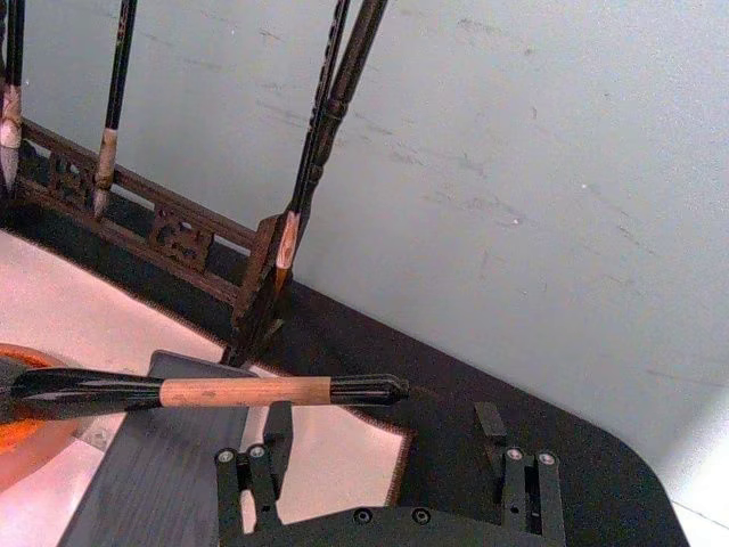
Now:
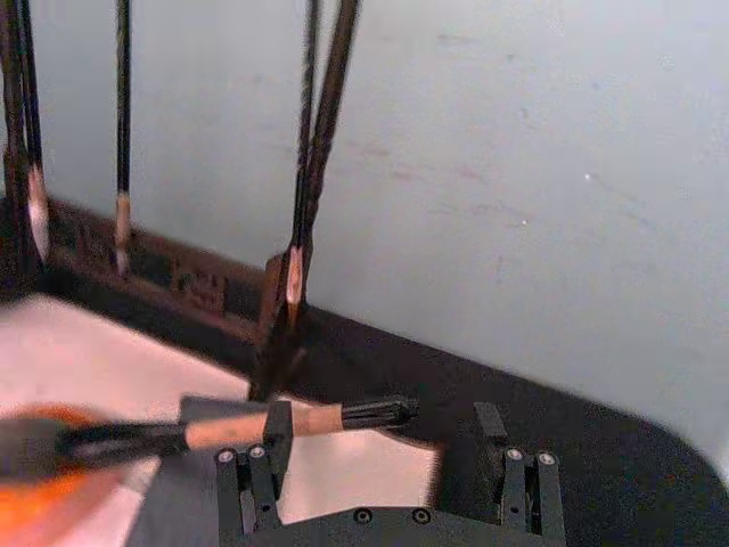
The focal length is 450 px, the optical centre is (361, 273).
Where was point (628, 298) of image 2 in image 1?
[603, 309]
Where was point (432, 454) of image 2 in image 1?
[400, 439]
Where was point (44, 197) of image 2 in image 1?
[19, 122]
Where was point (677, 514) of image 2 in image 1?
[621, 518]
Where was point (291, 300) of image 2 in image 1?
[280, 266]
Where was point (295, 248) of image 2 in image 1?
[293, 213]
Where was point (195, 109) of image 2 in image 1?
[194, 54]
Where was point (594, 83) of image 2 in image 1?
[606, 93]
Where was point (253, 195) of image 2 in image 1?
[244, 155]
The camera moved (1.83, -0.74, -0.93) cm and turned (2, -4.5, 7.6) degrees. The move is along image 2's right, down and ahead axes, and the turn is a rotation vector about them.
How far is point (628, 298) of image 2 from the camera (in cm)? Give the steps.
Same point in image 1: (603, 309)
Lens distortion: small
Corrected for the turn = (603, 309) rotated by (-2, 4.5, -7.6) degrees = (655, 291)
Shift in x = 655 − 628 = 27 px
Pixels from centre = 655 − 361 = 294 px
Depth = (focal length × move right − pixels from centre × move ahead) / shift = (450 × 1.83 − 294 × (-0.93)) / 27 = (823.5 − (-273.42)) / 27 = 1096.92 / 27 = 40.6 cm
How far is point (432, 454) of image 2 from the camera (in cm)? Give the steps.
Same point in image 1: (400, 439)
Lens distortion: small
Corrected for the turn = (400, 439) rotated by (-2, 4.5, -7.6) degrees = (460, 450)
Shift in x = 460 − 432 = 28 px
Pixels from centre = 460 − 361 = 99 px
Depth = (focal length × move right − pixels from centre × move ahead) / shift = (450 × 1.83 − 99 × (-0.93)) / 28 = (823.5 − (-92.07)) / 28 = 915.57 / 28 = 32.7 cm
